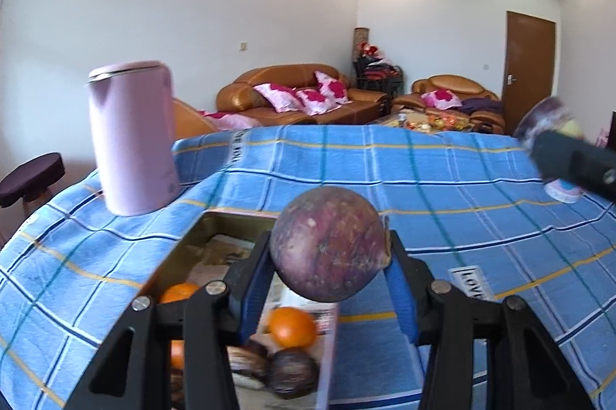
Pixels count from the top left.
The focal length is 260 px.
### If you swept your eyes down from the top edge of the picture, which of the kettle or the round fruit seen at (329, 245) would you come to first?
the kettle

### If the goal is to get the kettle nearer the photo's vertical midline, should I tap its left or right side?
left

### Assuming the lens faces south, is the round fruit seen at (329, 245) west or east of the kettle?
west

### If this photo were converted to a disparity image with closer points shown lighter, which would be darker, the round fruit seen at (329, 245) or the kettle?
the kettle

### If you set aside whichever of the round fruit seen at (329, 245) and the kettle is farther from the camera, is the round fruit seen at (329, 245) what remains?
yes

